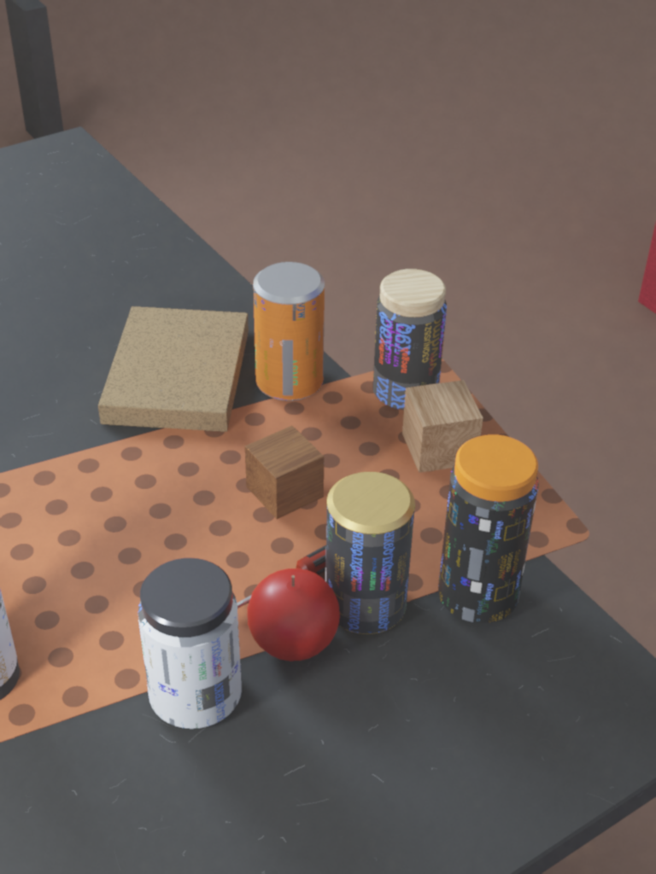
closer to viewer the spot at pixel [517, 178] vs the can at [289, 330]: the can at [289, 330]
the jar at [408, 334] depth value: 1.12 m
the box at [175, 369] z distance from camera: 1.19 m
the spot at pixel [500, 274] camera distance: 2.78 m
